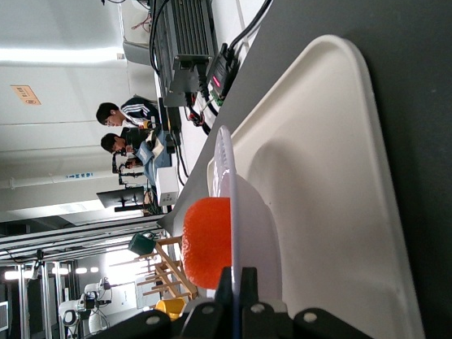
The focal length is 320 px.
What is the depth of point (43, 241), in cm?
126.1
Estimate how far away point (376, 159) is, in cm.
14.7
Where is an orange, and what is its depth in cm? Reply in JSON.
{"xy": [206, 241], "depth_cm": 20.4}
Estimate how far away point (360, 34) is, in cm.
15.9
